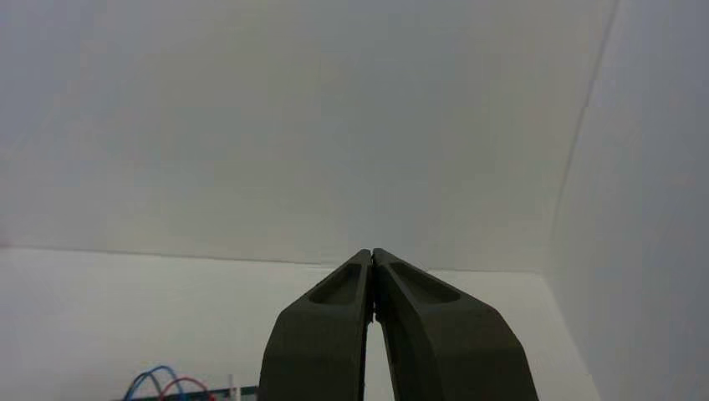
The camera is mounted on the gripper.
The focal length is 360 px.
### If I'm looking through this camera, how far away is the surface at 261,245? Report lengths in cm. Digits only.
69.3

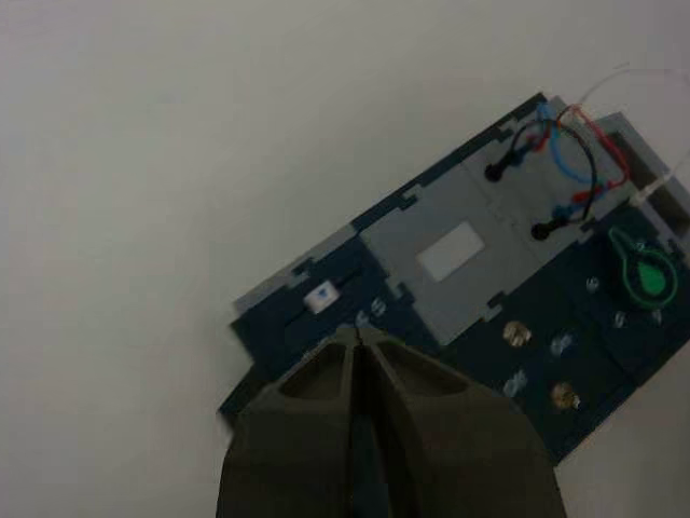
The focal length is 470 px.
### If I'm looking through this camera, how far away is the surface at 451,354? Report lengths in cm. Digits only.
32.6

